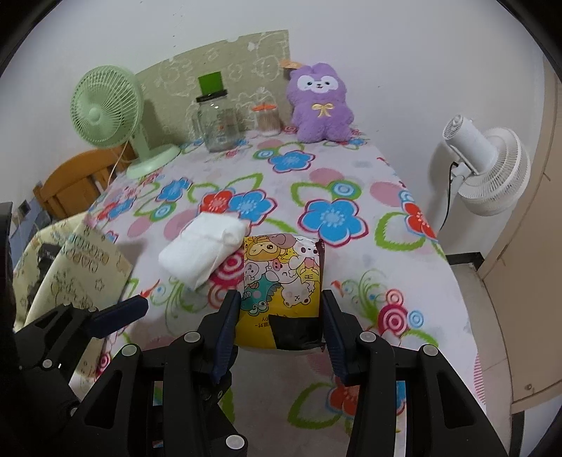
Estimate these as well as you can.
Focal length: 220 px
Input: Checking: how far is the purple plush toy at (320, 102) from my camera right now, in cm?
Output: 37.8 centimeters, roughly.
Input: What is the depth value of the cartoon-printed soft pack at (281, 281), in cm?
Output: I'd estimate 11.7 centimeters.
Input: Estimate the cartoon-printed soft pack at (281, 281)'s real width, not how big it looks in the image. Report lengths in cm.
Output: About 4.2 centimeters across.
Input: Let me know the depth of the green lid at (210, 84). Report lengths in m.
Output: Approximately 0.349 meters.
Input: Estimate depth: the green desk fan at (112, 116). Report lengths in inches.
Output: 11.8 inches or so.
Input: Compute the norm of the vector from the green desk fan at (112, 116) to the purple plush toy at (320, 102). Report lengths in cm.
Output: That's roughly 44.8 centimeters.
